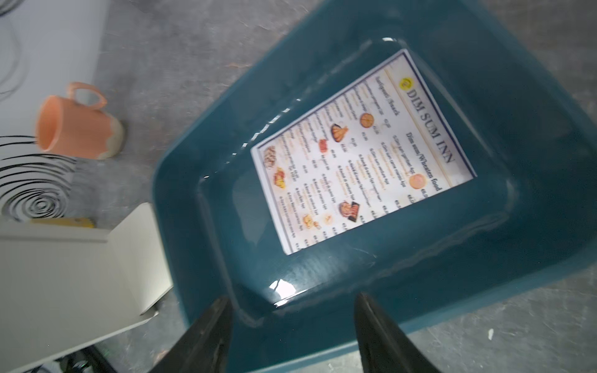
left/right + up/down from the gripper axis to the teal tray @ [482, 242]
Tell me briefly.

Move 164 millimetres to the right and 34 millimetres down.

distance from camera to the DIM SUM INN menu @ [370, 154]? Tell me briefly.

I'd estimate 223 millimetres.

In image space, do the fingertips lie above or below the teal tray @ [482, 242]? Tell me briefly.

The fingertips appear below the teal tray @ [482, 242] in the camera image.

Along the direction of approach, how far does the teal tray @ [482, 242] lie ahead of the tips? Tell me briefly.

80 millimetres.

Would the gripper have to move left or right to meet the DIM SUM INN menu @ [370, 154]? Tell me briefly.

Right, I think.

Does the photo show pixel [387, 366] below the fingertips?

Yes.

